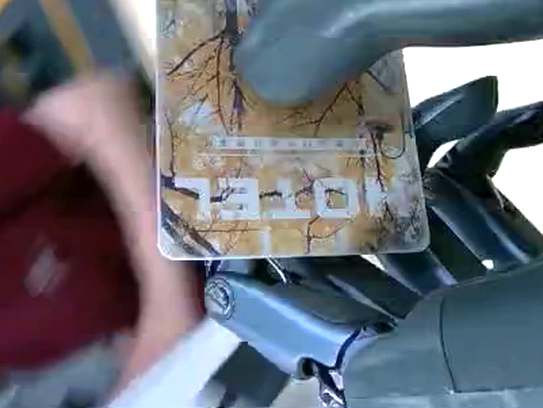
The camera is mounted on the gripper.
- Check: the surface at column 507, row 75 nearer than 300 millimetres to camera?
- no
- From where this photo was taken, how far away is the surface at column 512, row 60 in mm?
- 380 millimetres
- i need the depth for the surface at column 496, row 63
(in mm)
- 387 millimetres
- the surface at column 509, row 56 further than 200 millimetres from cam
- yes
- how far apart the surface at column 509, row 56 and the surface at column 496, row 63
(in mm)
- 10 millimetres
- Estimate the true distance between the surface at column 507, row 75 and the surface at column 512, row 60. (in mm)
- 11 millimetres
